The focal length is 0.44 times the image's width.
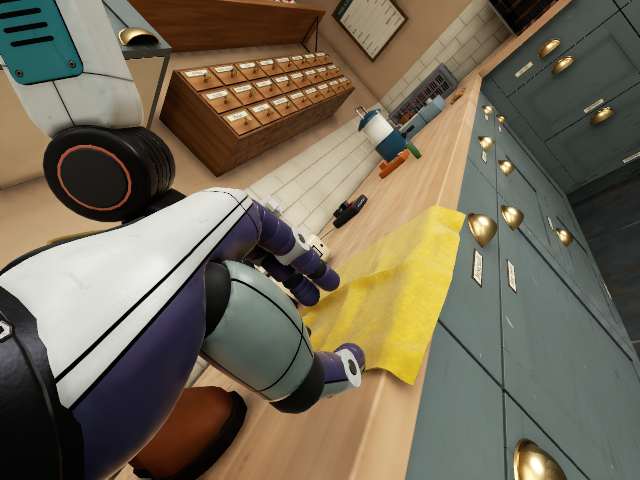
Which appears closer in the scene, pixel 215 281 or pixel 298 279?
pixel 215 281

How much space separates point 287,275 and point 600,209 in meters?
1.92

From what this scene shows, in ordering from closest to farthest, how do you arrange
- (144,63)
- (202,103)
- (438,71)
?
(144,63), (202,103), (438,71)

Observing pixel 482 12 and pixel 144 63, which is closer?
pixel 144 63

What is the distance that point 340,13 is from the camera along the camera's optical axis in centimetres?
208.7

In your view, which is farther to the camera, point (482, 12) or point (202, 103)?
point (482, 12)

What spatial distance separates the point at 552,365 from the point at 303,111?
42.95 inches

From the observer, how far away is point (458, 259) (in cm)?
42.1

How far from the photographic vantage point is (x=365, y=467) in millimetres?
149

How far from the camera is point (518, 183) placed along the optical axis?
0.98 meters

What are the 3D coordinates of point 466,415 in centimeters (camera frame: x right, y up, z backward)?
(13.6, -16.3, -27.4)

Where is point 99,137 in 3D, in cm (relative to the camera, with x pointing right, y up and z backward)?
(-15.0, 7.0, -20.1)

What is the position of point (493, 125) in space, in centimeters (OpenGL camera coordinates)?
(71.6, 47.2, -121.7)

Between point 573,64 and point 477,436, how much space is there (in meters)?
1.74

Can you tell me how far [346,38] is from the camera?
7.082 feet

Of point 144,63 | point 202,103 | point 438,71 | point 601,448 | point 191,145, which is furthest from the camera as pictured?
point 438,71

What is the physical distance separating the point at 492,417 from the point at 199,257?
0.35 meters

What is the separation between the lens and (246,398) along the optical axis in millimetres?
337

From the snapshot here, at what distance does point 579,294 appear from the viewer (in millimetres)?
743

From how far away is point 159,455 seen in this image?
11.14 inches

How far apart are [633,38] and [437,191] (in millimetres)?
1568

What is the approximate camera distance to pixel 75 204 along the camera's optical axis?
0.22 meters

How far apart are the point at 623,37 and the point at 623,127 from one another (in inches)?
14.88
